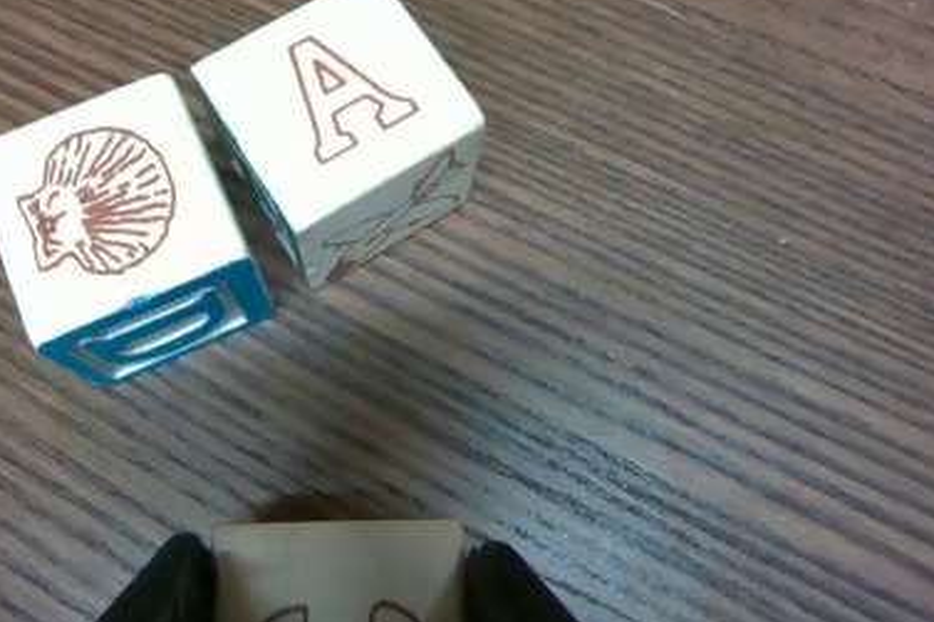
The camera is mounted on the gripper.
Q1. Would a person carrying the cube @ (x=117, y=239) over to the numbered block @ (x=338, y=591) have to move it toward the right or the left side of the photo?
A1. Right.

Q2. Is the cube @ (x=117, y=239) narrow enough to fit between fingers that open to 6 centimeters? (yes/no)
A2. Yes.

Q3. If someone slid the cube @ (x=117, y=239) over to the numbered block @ (x=338, y=591), would it travel up or down in the frame?
A3. Down.

